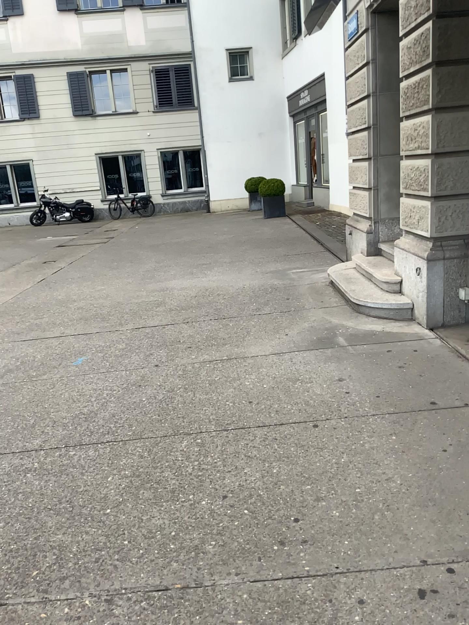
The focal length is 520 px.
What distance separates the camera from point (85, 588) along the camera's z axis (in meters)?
1.92

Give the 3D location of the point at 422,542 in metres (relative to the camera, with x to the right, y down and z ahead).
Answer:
(0.71, 0.89, 1.96)

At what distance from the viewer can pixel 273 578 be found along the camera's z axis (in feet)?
6.15

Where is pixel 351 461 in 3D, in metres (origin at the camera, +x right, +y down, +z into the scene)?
(0.58, 0.76, 2.53)

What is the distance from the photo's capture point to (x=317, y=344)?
13.7ft

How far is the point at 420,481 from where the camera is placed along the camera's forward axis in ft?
7.59

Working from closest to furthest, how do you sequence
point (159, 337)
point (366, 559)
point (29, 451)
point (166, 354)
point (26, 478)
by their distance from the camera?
point (366, 559), point (26, 478), point (29, 451), point (166, 354), point (159, 337)

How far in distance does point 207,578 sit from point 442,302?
3114 mm

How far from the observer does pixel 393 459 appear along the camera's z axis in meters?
2.51

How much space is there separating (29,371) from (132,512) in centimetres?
232

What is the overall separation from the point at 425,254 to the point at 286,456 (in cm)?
227

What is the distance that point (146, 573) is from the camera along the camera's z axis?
197cm

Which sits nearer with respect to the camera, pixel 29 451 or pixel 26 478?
pixel 26 478

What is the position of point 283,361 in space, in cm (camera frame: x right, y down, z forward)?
(37, 42, 389)

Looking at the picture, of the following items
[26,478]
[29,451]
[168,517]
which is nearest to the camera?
[168,517]

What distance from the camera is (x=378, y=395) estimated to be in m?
3.20

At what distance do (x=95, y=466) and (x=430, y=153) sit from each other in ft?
10.5

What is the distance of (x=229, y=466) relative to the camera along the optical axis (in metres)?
2.61

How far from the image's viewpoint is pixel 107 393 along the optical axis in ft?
12.1

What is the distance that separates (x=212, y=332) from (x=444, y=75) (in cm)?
276

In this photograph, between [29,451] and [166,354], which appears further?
[166,354]

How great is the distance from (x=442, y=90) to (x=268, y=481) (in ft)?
10.2
